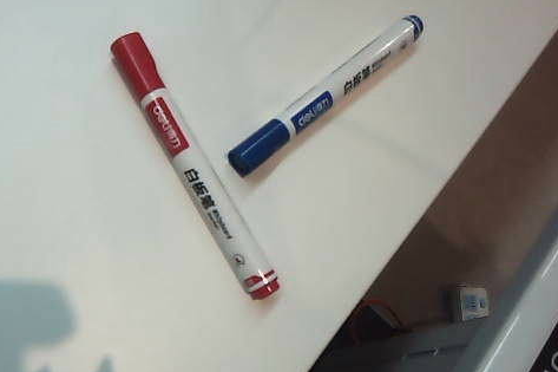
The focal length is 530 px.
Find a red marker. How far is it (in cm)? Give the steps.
Position in the image: (257, 278)
Opposite edges: (120, 37), (267, 296)
Size in the image = √((267 − 120)² + (296 − 37)²) = 298 px
Actual size ≈ 14.3 cm
Depth = focal length × actual size ÷ size in the image = 530 × 14.3 ÷ 298 = 25.4 cm
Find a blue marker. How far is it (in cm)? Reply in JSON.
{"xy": [253, 151], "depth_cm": 26.5}
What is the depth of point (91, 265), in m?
0.25
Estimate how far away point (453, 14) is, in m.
0.33
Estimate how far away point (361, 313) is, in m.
0.94
